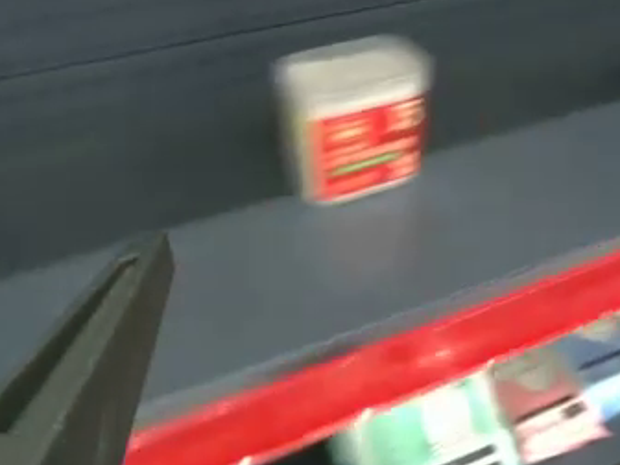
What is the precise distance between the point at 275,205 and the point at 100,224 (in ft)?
0.401

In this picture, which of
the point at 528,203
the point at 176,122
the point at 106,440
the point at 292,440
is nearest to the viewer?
the point at 106,440

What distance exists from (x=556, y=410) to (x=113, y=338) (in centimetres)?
72.3

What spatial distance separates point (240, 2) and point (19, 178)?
23.2cm

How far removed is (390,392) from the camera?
0.337 m

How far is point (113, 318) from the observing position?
10.6 cm

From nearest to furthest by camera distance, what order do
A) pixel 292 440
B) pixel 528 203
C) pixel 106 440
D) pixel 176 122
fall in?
pixel 106 440, pixel 292 440, pixel 528 203, pixel 176 122

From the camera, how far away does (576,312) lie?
0.367m

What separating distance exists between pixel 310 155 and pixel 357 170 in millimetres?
36

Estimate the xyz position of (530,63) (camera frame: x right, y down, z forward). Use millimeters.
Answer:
(218, -165, 593)

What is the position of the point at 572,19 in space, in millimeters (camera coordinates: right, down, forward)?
(290, -234, 662)

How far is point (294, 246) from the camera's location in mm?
398

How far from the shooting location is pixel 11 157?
52.4cm

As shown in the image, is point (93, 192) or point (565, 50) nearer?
point (93, 192)

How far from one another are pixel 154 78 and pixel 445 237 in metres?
0.302

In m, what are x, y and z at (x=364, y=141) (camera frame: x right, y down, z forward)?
(0.037, -0.059, 0.404)

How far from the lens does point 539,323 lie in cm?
36.0

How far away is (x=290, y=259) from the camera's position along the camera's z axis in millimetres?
388

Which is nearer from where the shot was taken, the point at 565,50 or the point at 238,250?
the point at 238,250

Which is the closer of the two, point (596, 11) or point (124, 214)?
point (124, 214)

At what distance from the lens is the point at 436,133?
0.497 meters

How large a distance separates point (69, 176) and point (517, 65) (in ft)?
1.375

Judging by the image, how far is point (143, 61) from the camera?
0.538 metres
